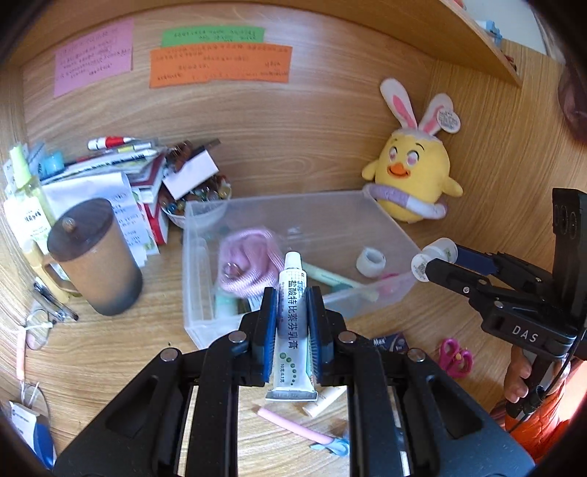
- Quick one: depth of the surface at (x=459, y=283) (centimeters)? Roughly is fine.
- Depth: 13 centimeters.
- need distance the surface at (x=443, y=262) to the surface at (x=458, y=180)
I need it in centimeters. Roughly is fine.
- Straight line: 33 centimeters.
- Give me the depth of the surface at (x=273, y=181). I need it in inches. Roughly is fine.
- I'd estimate 16 inches.
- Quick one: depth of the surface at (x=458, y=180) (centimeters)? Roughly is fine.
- Somewhere near 35 centimeters.
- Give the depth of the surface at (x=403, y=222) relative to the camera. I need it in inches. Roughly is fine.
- About 16 inches from the camera.
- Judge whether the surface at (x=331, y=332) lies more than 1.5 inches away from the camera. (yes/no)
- yes
